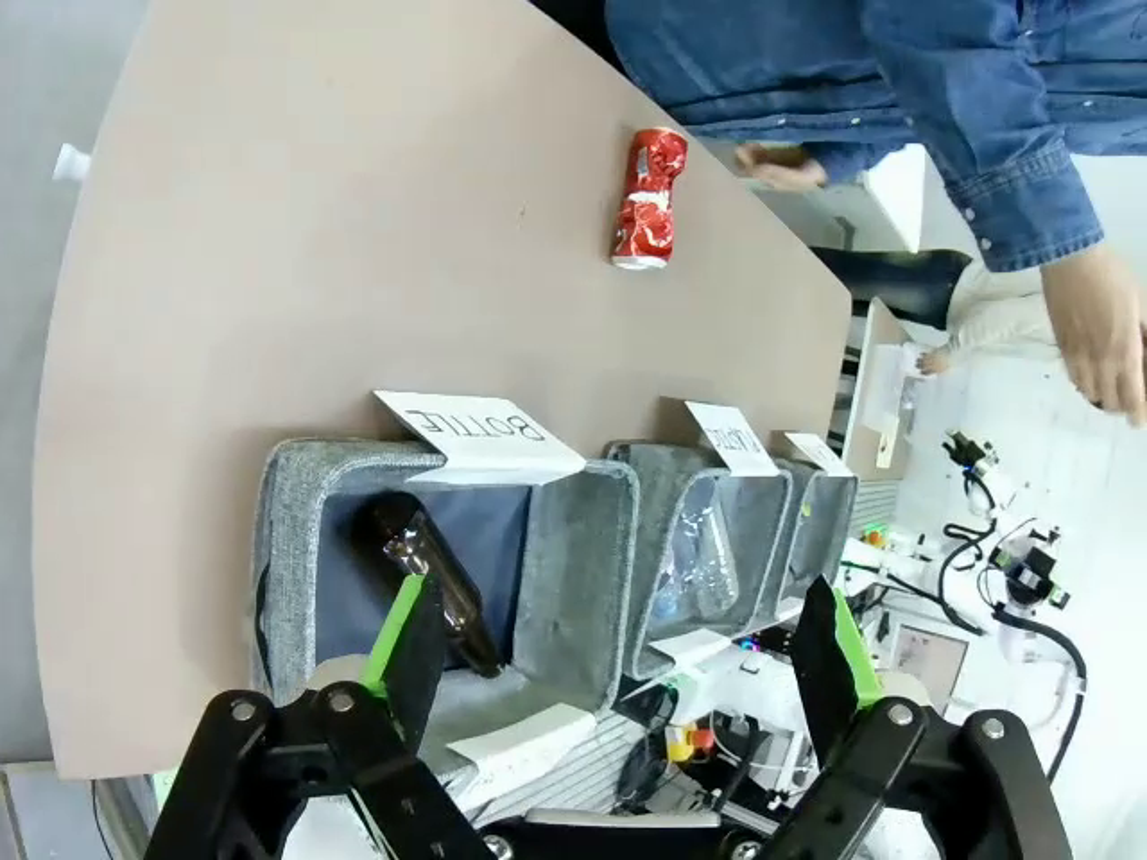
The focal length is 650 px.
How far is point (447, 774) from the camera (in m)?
0.402
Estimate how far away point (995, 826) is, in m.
0.071
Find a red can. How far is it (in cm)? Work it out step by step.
Pixel: (647, 196)
Edges: (623, 195), (673, 202)
Size in the image = sqrt((673 - 623)^2 + (202 - 195)^2) = 50 px
True size: about 4.6 cm
Depth = focal length * true size / size in the image = 650 * 4.6 / 50 = 59.8 cm
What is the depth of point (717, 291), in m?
0.751
